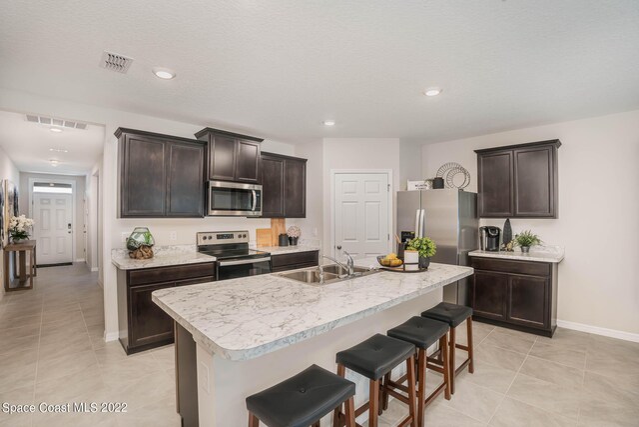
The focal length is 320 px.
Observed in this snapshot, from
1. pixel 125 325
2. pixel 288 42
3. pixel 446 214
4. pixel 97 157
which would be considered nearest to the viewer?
pixel 288 42

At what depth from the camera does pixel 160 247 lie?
3.78m

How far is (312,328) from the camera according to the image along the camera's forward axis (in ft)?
4.42

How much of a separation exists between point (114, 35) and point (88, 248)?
8.00 m

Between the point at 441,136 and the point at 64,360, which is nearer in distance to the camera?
the point at 64,360

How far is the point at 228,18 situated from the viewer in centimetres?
190

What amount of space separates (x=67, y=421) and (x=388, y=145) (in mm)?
4556

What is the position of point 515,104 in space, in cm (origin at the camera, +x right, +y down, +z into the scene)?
(207, -115, 333)

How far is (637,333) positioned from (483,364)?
2.10 m

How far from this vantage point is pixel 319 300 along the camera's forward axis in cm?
176

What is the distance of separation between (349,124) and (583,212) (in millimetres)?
3069

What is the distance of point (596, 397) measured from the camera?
2.42m

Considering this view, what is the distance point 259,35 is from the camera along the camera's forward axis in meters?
2.07

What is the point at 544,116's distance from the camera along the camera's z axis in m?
3.73

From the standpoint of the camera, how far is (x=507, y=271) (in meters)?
3.88

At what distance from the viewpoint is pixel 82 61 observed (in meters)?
2.38

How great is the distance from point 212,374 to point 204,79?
7.72ft

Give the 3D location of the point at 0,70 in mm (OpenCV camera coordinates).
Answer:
(-2545, -1139, 2514)

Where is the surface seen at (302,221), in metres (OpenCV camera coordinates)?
(-0.29, 0.13, 5.17)

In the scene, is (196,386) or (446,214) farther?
(446,214)

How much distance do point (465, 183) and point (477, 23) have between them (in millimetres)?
3223

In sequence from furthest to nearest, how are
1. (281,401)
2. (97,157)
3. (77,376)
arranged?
(97,157), (77,376), (281,401)

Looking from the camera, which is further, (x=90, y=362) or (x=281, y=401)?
(x=90, y=362)
